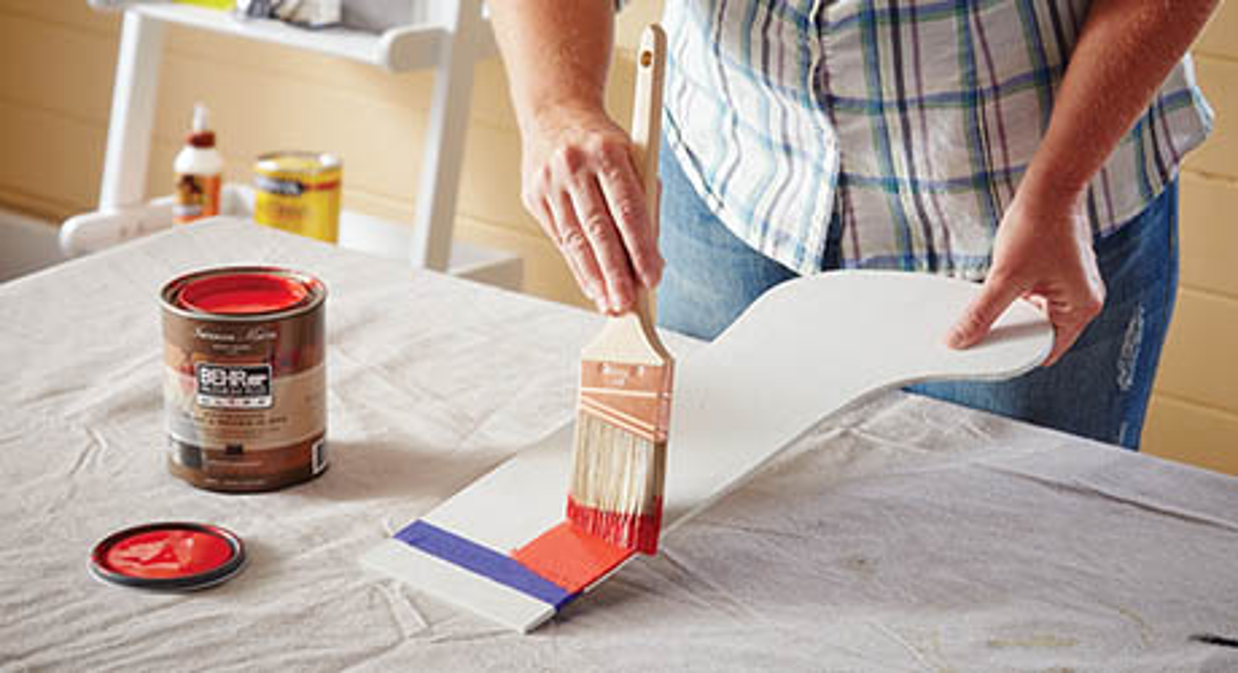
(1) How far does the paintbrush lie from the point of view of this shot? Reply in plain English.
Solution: The depth is 1.23 metres.
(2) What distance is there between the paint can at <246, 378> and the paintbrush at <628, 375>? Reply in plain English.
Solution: Roughly 0.22 metres.
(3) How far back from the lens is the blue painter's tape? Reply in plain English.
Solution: Roughly 1.23 metres from the viewpoint.
